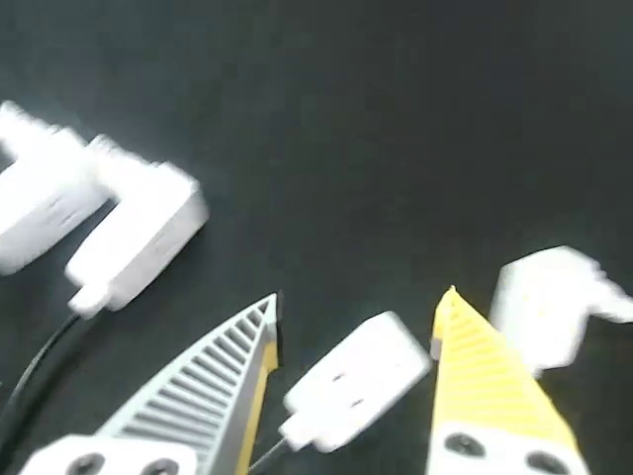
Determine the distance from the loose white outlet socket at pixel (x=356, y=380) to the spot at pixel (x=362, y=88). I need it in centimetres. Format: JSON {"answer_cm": 15.8}
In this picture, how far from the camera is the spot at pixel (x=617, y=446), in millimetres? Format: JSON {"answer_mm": 209}
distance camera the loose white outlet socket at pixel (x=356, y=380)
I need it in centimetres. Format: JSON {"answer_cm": 18.0}
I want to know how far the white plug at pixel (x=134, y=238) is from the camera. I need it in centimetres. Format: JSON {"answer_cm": 17.5}
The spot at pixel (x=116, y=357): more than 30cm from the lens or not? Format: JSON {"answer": false}
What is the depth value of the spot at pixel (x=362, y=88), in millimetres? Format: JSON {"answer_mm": 253}
